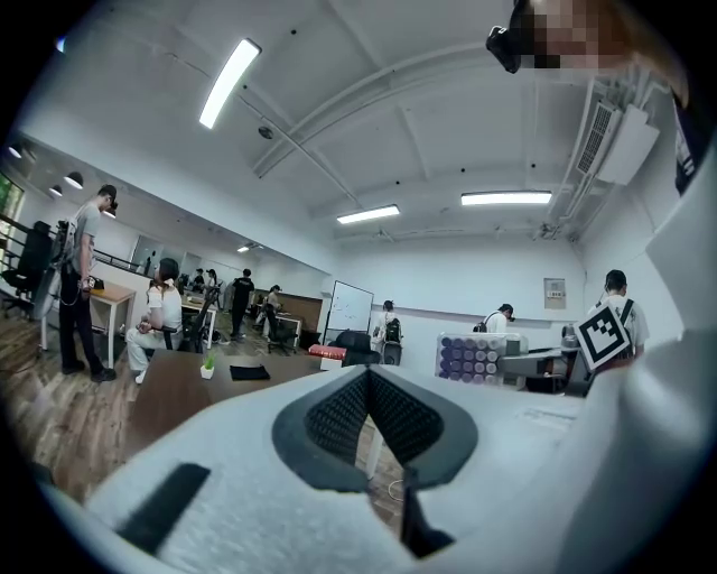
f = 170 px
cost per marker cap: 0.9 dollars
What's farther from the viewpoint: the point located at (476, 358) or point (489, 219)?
point (489, 219)
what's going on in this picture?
a fisheye view over a gripper shows a big white room with wood-look flooring, where several people are standing or sitting around desks and tables.
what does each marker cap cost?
each marker cap costs 0.9 dollars.
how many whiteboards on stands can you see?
just one
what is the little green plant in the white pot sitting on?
it's sitting on the brown table.
